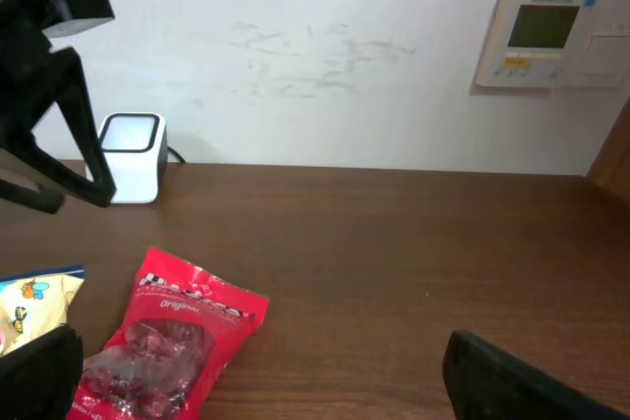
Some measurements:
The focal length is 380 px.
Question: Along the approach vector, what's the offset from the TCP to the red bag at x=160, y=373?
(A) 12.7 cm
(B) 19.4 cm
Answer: A

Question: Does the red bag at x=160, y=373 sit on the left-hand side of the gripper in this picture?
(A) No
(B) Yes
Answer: B

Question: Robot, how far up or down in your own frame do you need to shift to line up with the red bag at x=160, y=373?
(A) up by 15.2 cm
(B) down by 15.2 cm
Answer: B

